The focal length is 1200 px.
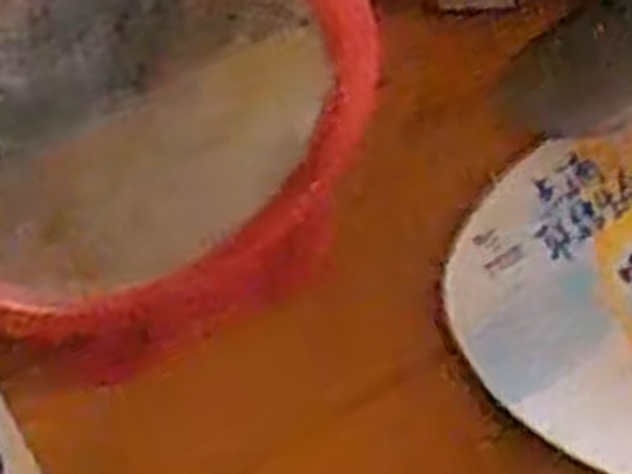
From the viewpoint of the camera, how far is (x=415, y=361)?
0.541 m

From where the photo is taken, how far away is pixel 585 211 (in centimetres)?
58.2

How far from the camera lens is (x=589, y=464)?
527 millimetres

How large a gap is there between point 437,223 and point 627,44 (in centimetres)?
14.1

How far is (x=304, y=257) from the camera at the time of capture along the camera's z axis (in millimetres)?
538

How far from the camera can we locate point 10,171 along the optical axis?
45.9 centimetres

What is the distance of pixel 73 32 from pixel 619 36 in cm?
29.2

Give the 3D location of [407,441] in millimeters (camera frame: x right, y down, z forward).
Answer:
(40, 89, 538)

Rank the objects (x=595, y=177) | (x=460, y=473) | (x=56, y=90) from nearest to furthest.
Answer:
(x=56, y=90), (x=460, y=473), (x=595, y=177)

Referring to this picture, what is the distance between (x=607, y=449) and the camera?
1.738 ft

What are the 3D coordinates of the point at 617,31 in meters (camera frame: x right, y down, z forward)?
(0.155, -0.105, 0.600)

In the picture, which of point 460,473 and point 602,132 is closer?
point 460,473

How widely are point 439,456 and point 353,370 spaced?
0.053 meters

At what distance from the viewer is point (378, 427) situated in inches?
21.27

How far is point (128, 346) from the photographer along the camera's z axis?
0.542 meters

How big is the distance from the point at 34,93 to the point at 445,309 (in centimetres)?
21.3

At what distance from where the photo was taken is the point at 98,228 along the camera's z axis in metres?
0.515

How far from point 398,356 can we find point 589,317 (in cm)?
9.2

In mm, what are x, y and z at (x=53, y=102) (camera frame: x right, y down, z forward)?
(-95, -50, 452)

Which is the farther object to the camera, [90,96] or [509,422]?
[509,422]

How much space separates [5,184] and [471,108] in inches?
9.06

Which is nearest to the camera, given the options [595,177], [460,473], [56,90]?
[56,90]
